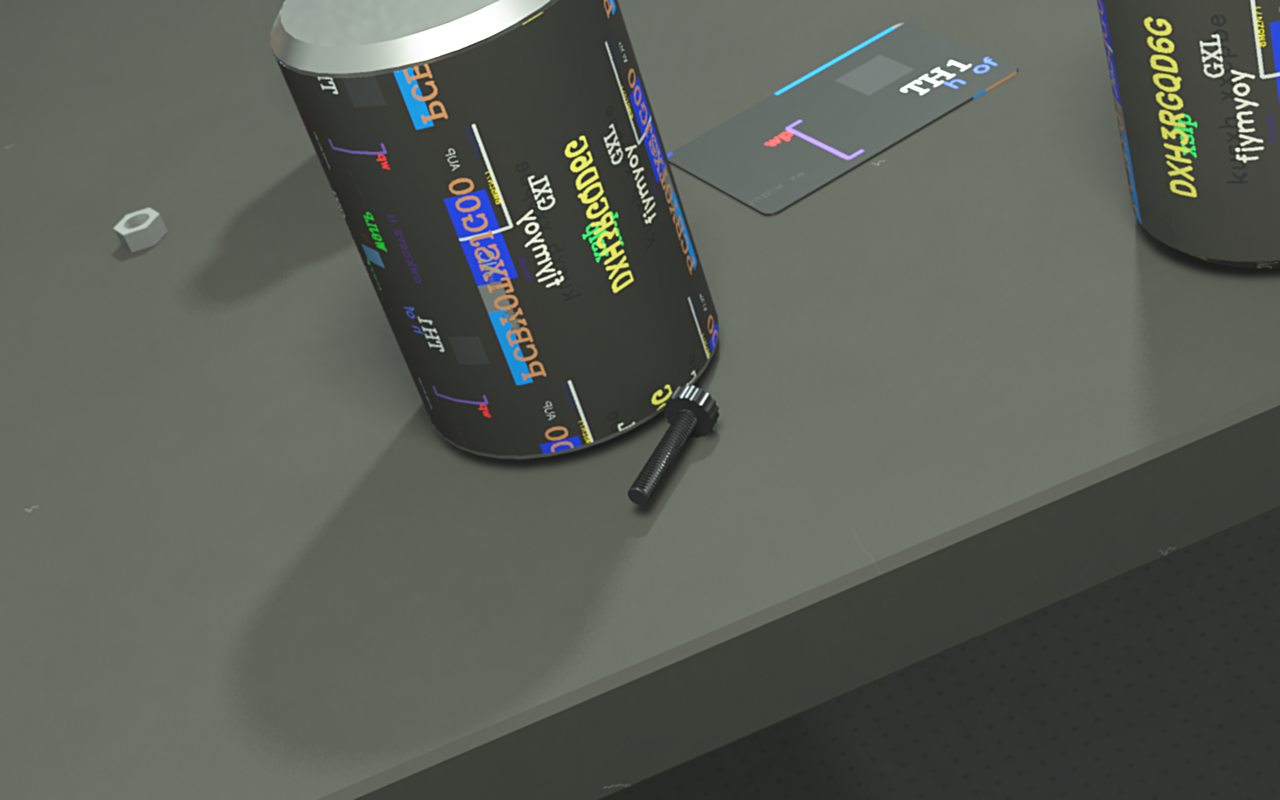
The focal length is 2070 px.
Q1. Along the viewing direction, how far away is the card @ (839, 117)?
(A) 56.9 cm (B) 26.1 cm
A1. (A)

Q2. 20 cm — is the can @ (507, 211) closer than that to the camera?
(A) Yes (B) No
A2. (B)

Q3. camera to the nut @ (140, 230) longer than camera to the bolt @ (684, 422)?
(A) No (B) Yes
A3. (B)

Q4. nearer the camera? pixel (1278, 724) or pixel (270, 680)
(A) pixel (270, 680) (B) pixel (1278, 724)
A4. (A)

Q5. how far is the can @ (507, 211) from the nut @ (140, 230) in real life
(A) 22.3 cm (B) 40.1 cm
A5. (A)

